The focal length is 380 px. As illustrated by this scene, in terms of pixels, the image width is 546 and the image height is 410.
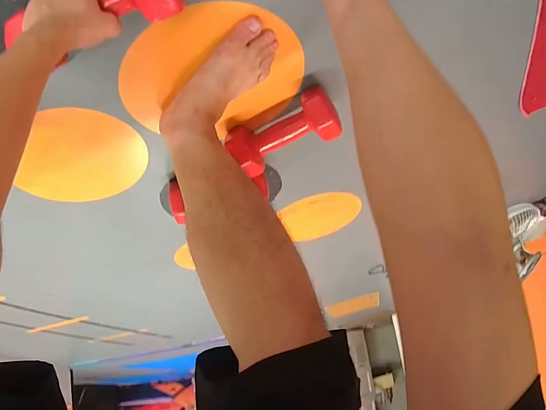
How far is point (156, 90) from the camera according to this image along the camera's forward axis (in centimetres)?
55.5

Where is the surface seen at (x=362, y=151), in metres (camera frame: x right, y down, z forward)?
(0.065, -0.038, 0.262)

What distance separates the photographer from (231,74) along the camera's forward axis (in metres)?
0.519

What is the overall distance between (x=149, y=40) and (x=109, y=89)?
11.6 cm

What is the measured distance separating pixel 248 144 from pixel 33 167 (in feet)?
1.376

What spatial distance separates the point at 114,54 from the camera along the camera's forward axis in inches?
18.30

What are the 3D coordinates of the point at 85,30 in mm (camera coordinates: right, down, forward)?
(-174, -178, 307)

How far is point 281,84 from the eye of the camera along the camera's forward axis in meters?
0.649

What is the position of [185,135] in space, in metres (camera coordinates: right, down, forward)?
(-0.120, -0.098, 0.512)

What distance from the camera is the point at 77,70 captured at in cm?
47.4

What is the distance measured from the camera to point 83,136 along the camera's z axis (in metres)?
0.655

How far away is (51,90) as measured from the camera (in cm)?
49.8

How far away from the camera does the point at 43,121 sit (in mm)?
599

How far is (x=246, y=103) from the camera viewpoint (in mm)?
673

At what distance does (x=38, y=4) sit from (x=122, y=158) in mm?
438
